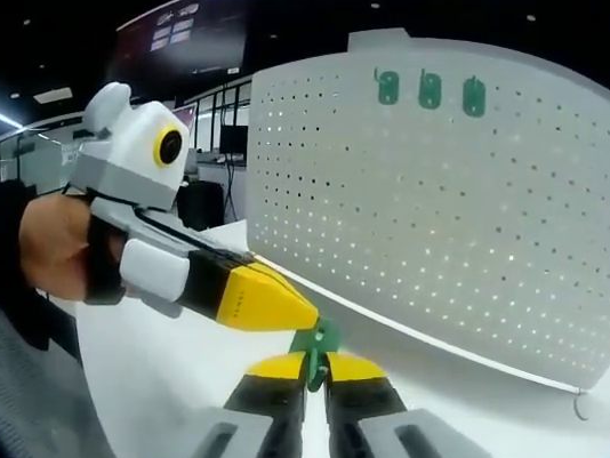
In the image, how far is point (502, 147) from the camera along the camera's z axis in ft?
0.58

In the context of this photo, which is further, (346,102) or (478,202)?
(346,102)

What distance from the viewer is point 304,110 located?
1.090 ft

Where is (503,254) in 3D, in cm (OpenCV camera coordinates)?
(21.8, 2.5, 19.9)

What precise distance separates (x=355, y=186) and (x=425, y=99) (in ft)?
0.47

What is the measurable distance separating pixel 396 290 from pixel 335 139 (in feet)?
0.72

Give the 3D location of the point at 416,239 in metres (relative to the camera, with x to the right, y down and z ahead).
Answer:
(0.134, 0.012, 0.269)

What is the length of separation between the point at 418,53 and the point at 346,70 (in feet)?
0.33

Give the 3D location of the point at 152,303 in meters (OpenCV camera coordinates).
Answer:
(-0.082, 0.039, 0.107)

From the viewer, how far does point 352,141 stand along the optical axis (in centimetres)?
29.6

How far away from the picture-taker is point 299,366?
8.4cm

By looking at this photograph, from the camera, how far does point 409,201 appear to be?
265mm

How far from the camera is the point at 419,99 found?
225 millimetres

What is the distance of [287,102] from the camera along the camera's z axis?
349mm

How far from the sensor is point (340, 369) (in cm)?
8.4

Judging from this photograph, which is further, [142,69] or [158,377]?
[142,69]

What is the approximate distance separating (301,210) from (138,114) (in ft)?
0.96

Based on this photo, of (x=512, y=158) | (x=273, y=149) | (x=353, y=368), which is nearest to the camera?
(x=353, y=368)

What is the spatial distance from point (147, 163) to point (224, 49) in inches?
22.91

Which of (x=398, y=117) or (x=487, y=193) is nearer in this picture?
(x=487, y=193)

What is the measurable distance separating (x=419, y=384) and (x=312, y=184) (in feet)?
1.01

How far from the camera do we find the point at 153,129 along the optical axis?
111 millimetres

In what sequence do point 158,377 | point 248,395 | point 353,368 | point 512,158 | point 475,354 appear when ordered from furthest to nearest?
point 475,354
point 158,377
point 512,158
point 353,368
point 248,395
